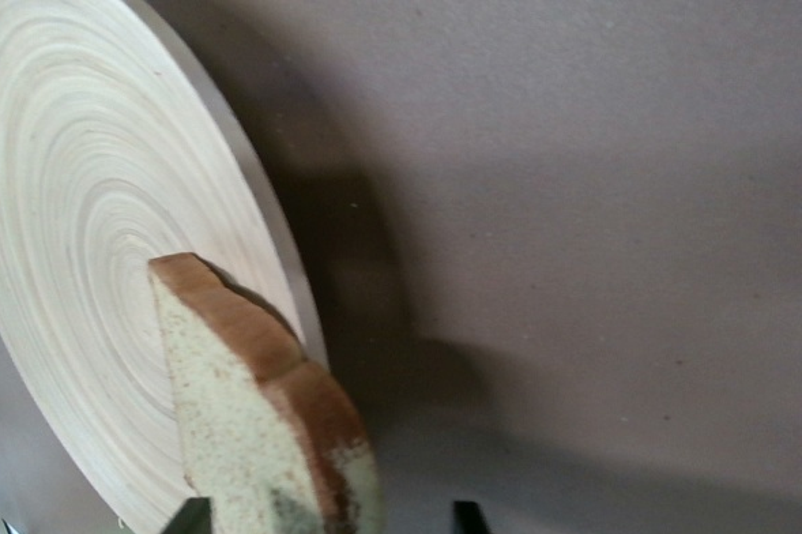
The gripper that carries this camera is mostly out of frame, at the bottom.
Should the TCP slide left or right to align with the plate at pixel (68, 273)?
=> left
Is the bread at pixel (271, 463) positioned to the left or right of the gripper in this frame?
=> left
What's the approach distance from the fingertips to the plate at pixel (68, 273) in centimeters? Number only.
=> 14.6
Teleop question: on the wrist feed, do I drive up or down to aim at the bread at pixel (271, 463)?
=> up
